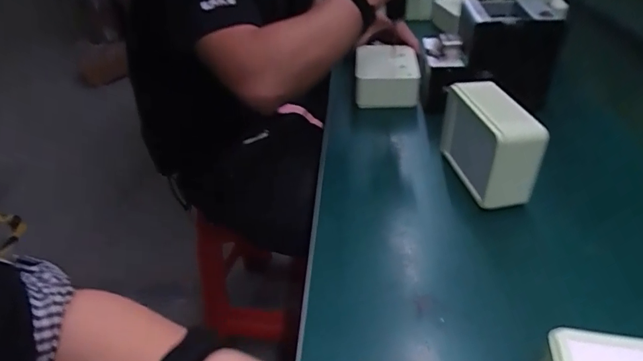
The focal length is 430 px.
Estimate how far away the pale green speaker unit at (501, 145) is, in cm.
54.4
